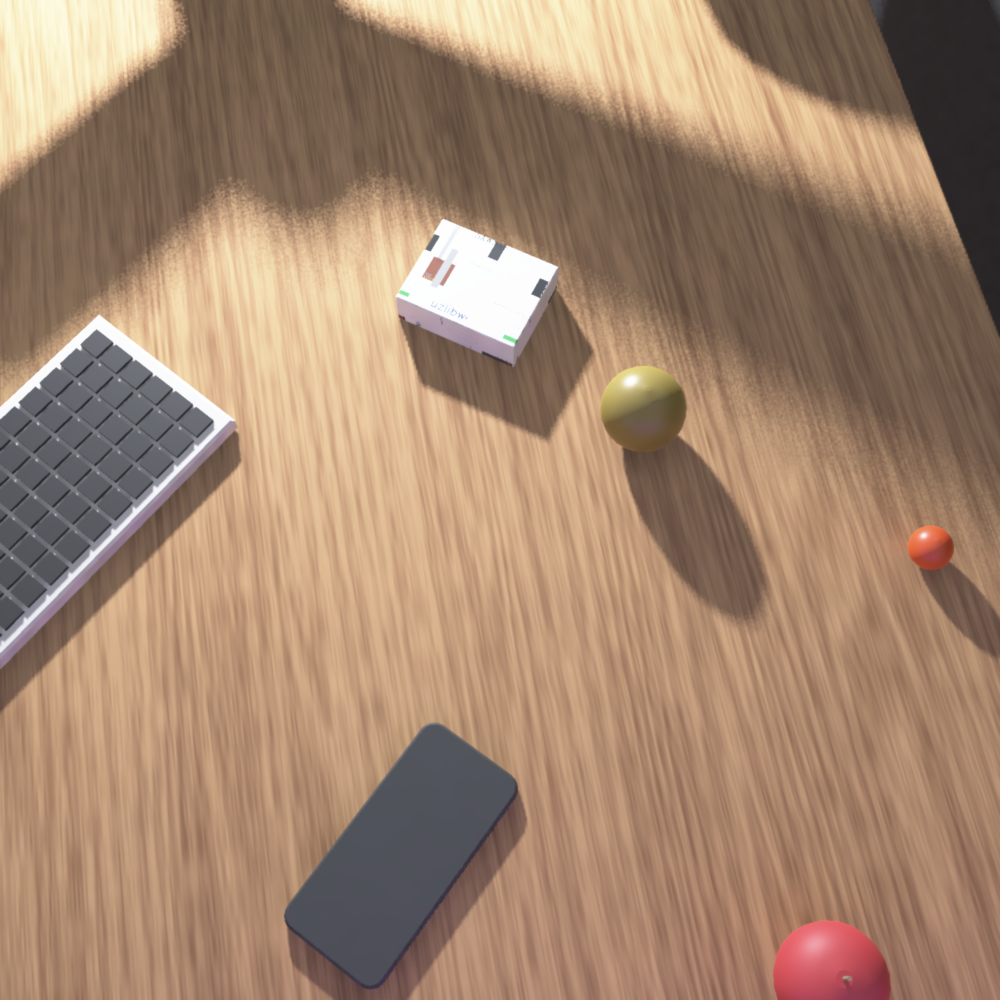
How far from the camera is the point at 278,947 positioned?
0.726 m

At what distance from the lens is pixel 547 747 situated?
77.1 centimetres

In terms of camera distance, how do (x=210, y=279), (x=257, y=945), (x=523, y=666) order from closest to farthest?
(x=257, y=945), (x=523, y=666), (x=210, y=279)

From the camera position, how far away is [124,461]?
825mm

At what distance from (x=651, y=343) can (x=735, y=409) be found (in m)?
0.076

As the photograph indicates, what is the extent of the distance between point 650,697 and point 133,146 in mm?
560

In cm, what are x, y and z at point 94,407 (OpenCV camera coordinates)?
(-27.2, -6.2, 84.0)

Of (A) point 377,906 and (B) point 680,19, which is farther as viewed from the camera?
(B) point 680,19

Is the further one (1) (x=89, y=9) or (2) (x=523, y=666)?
(1) (x=89, y=9)

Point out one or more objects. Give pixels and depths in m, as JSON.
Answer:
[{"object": "ball", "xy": [643, 409], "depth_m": 0.799}]

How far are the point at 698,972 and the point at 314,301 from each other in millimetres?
510

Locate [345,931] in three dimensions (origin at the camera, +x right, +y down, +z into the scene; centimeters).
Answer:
(-8.9, 24.8, 72.2)

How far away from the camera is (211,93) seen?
96.2cm

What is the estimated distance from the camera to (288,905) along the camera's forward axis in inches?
28.67

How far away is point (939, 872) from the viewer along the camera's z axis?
29.23 inches

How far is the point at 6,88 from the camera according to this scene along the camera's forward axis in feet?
3.163

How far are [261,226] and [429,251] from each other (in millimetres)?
134

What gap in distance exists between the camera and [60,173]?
0.934 metres
